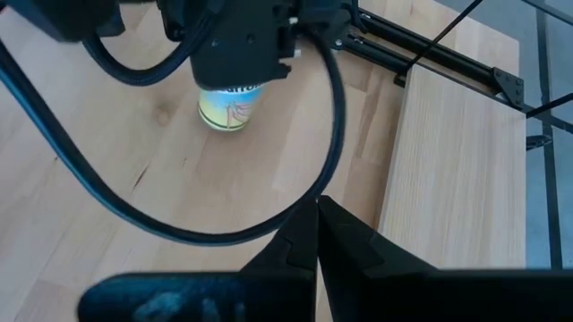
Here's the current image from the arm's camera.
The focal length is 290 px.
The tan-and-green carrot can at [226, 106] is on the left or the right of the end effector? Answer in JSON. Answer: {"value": "left"}
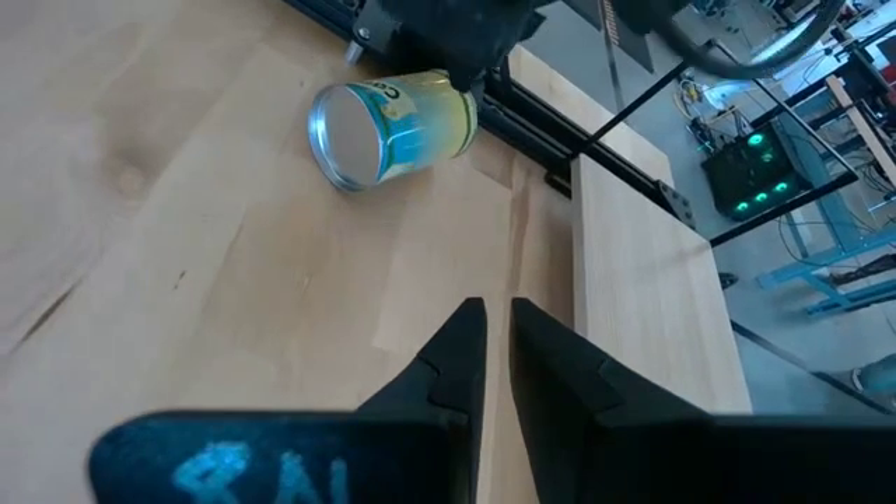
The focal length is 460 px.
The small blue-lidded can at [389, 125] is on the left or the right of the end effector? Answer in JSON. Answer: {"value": "left"}
